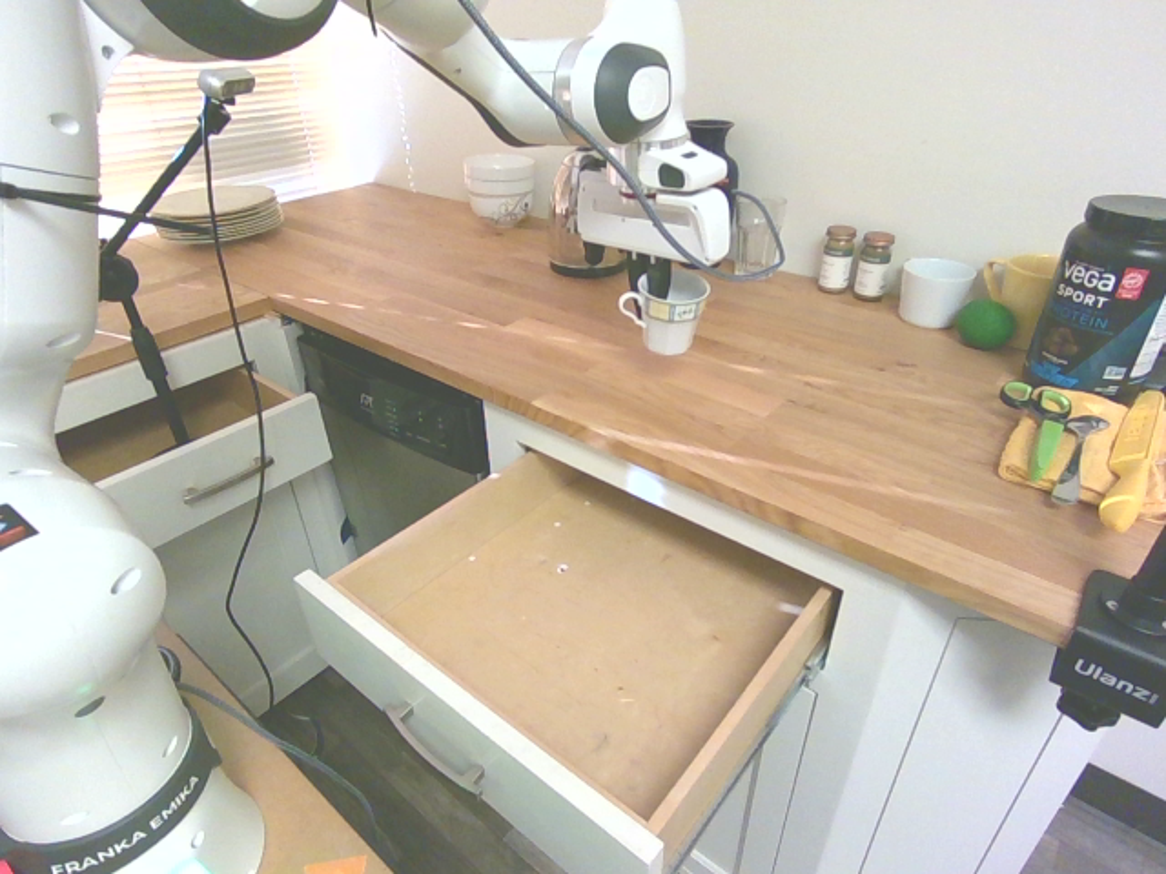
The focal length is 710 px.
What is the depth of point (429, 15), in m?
0.471
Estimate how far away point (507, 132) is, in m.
0.712
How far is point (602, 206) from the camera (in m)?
0.831
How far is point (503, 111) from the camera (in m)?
0.689
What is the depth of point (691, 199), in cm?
72.7
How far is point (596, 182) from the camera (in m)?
0.819
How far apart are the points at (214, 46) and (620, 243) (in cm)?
54.3
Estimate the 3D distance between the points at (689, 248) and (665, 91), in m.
0.158
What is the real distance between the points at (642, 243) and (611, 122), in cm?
18.1
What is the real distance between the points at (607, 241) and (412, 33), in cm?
38.1
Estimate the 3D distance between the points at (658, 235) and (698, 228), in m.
0.058
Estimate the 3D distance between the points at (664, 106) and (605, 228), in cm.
18.2
